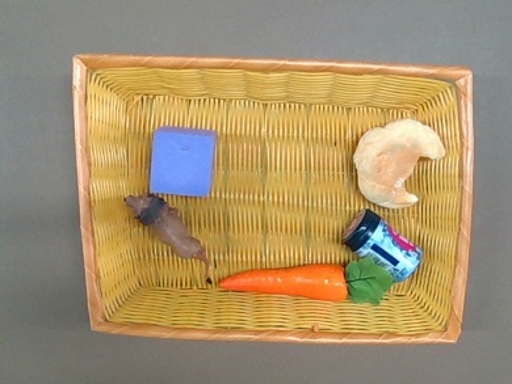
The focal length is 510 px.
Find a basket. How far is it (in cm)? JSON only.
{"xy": [290, 121], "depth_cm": 55.1}
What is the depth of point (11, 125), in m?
0.56
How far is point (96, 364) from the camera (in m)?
0.60
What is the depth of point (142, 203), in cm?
50.6
